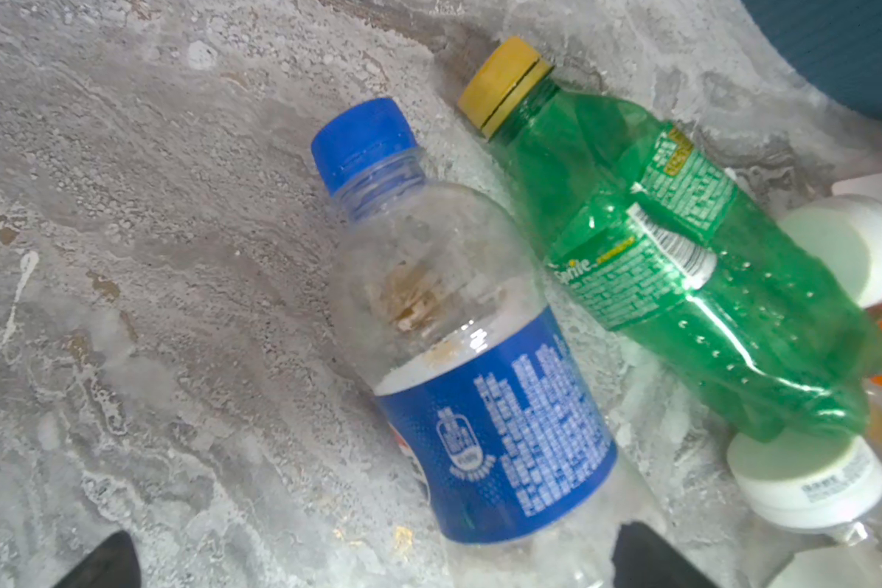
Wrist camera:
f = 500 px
Scanning this photo from bottom to top, which do you reach first, the blue-labelled bottle @ x=495, y=430 or the green bottle @ x=679, y=275?
A. the blue-labelled bottle B. the green bottle
A.
Suppose a robot labels objects in order along a horizontal pass, and the blue-labelled bottle @ x=495, y=430 gets an earlier label than the green bottle @ x=679, y=275. Did it start at the left or right?
A. left B. right
A.
A caption banner slides in from one edge of the photo. From which edge, top or bottom, must it come to cover the blue-labelled bottle @ x=495, y=430 before the green bottle @ x=679, y=275?
A. bottom B. top
A.
